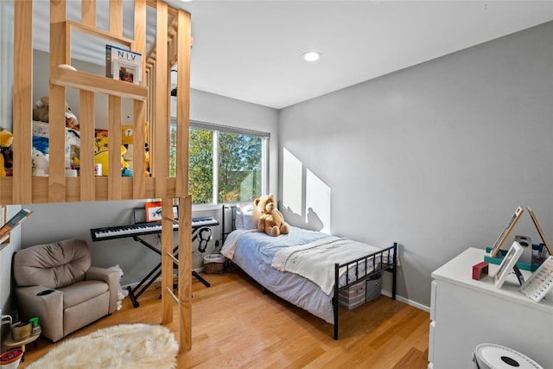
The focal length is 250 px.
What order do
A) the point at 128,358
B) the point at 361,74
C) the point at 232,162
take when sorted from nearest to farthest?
1. the point at 128,358
2. the point at 361,74
3. the point at 232,162

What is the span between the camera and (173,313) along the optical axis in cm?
248

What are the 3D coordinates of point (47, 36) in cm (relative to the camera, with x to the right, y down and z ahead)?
(-204, -132, 219)

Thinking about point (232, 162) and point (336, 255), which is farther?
point (232, 162)

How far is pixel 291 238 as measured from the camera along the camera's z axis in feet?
10.4

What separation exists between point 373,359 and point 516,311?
1028mm

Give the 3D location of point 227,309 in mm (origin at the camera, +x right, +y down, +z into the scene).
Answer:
(-506, 1300, 2551)

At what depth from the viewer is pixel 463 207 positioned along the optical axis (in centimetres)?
229

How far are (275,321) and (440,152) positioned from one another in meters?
2.31

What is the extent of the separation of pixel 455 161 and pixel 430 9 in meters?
1.33

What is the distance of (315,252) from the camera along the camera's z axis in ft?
8.58

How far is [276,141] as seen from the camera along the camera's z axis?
172 inches

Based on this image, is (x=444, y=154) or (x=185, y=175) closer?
(x=185, y=175)

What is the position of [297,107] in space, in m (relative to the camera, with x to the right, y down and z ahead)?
(0.34, -1.25, 4.00)

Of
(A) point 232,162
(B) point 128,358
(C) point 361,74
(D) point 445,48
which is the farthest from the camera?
(A) point 232,162

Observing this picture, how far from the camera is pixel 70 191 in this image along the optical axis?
4.71 feet

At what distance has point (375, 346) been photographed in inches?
79.9

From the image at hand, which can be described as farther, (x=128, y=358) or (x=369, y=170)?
(x=369, y=170)

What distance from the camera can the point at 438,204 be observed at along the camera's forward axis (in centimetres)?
245

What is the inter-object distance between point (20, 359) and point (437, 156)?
374 centimetres

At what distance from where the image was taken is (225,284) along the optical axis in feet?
10.3

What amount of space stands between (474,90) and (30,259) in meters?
4.23

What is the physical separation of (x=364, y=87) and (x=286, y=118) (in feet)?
4.89
